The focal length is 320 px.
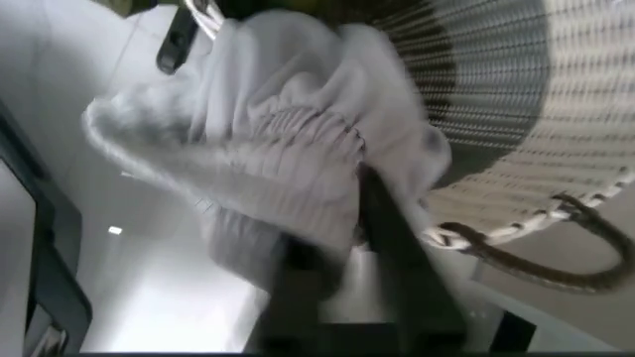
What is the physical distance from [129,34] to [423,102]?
52.6cm

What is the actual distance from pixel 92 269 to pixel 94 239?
56 millimetres

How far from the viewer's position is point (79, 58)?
1.611 ft

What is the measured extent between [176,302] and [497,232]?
59.3 centimetres

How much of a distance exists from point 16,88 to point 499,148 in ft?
2.35

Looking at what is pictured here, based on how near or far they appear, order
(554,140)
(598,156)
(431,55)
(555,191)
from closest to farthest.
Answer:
(555,191)
(598,156)
(554,140)
(431,55)

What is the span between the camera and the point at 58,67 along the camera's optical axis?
483 mm

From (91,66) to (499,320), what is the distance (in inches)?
48.40

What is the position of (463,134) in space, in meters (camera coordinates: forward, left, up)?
(0.535, -0.250, 0.076)

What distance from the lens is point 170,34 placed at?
51.7 cm

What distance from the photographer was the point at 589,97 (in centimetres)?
42.2

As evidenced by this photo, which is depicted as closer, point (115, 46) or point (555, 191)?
point (555, 191)

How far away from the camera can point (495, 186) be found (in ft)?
1.15

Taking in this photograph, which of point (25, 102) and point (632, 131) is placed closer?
point (632, 131)

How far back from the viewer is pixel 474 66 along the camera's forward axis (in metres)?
0.54

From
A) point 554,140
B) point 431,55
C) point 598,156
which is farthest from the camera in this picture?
point 431,55

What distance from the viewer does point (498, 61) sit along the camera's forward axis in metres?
0.51

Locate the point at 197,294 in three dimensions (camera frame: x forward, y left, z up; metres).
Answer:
(0.632, 0.231, -0.228)

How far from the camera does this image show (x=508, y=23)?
1.507ft

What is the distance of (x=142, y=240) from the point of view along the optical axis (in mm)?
574

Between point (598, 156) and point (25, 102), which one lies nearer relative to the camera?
point (598, 156)

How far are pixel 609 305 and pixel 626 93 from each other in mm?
525

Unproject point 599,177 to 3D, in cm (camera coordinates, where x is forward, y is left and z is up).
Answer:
(31.9, -28.8, 0.2)
